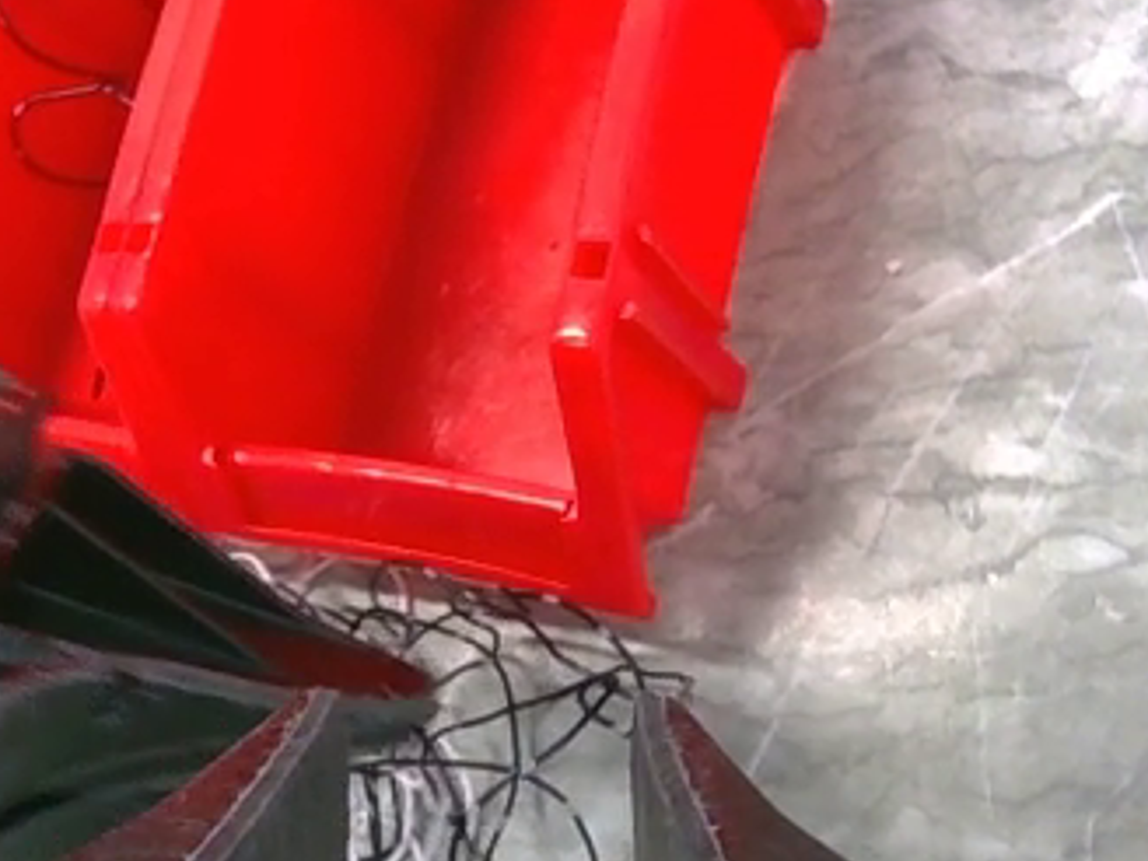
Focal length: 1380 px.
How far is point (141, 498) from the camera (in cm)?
24.0
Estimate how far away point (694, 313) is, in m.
0.28
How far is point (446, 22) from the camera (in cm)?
36.8
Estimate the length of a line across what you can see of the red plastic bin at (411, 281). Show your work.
True size ≈ 13.1 cm
Edges: (175, 63), (751, 184)
Apparent size = sqrt((751 - 175)^2 + (184 - 63)^2) = 589 px
